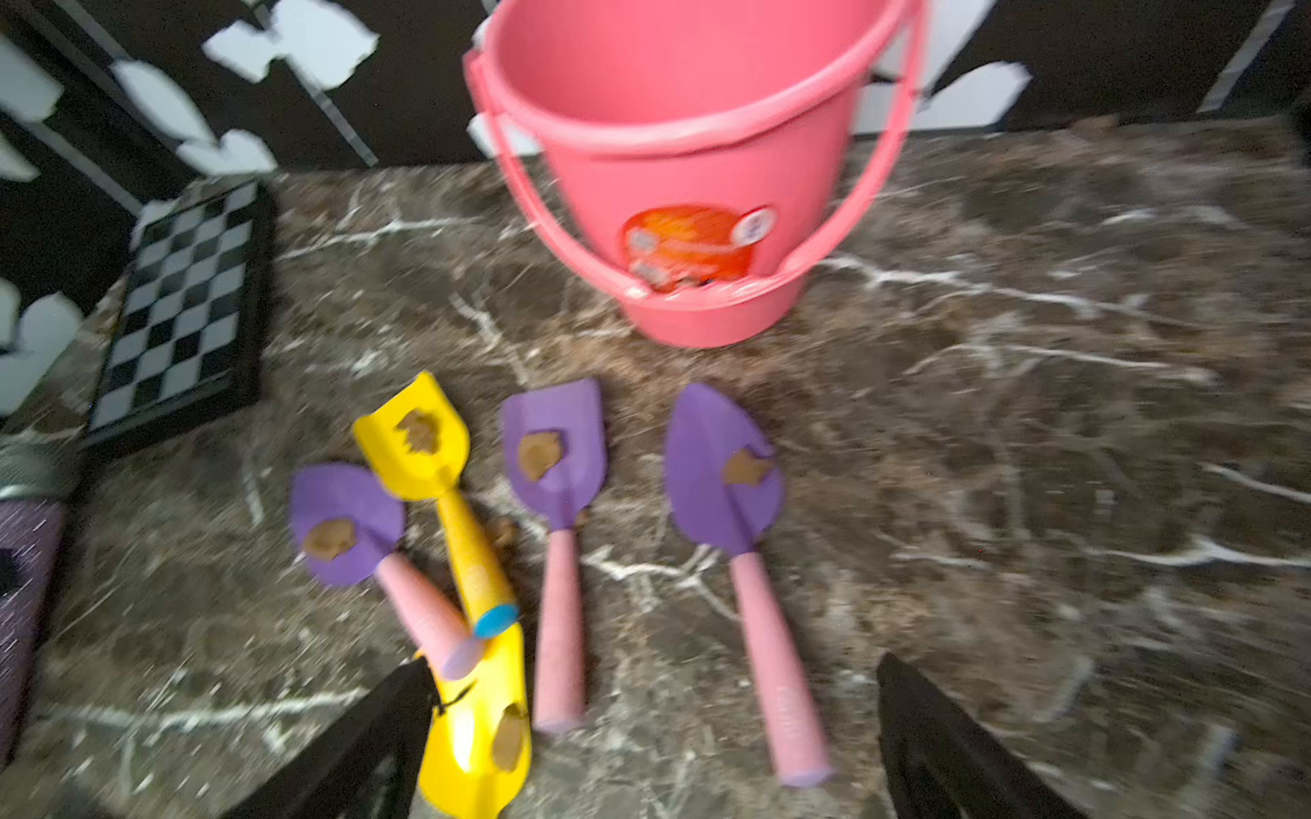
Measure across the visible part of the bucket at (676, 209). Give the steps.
True size ≈ 20.9 cm
Opposite edges: (503, 174), (887, 174)
Size in the image = 887 - 503 = 384 px
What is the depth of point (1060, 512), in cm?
26.2
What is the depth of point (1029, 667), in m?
0.24
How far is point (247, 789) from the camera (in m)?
0.28
